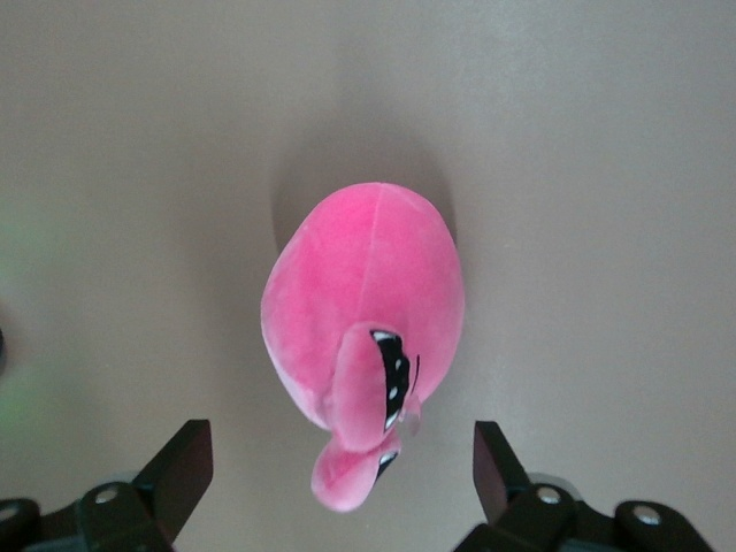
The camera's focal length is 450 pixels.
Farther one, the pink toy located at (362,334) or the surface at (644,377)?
the surface at (644,377)

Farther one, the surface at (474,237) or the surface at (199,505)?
the surface at (199,505)

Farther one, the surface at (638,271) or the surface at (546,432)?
the surface at (546,432)

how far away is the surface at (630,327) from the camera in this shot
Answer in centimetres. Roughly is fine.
36 cm

